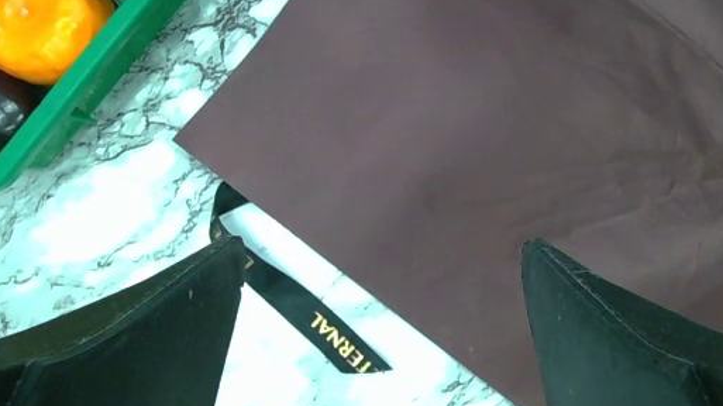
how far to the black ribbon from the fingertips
0.236 metres
